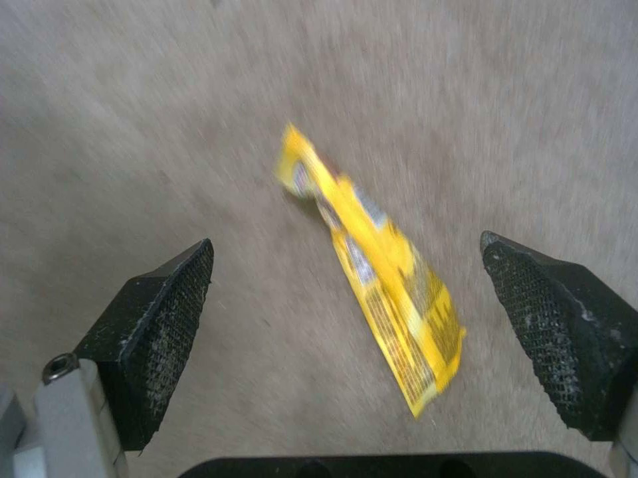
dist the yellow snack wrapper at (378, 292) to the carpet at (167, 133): 0.211 m
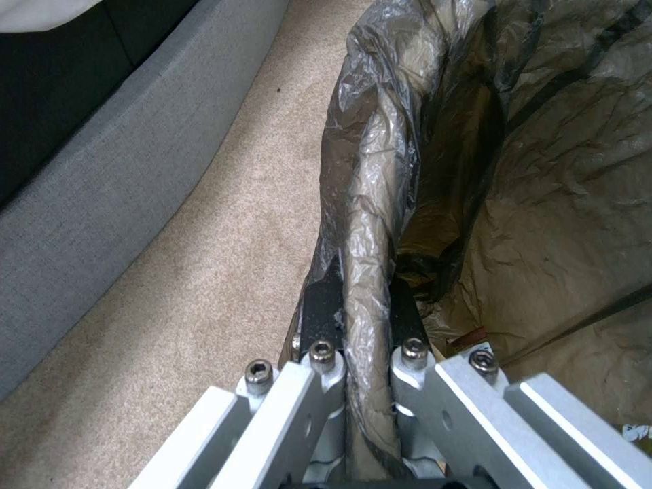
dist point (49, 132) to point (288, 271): 0.366 m
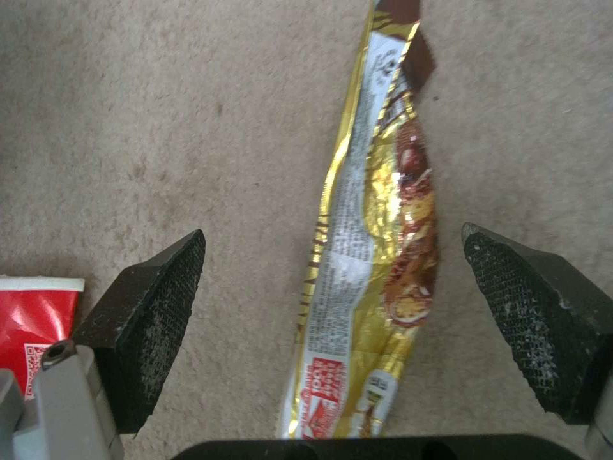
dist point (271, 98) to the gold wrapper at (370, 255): 0.095 m
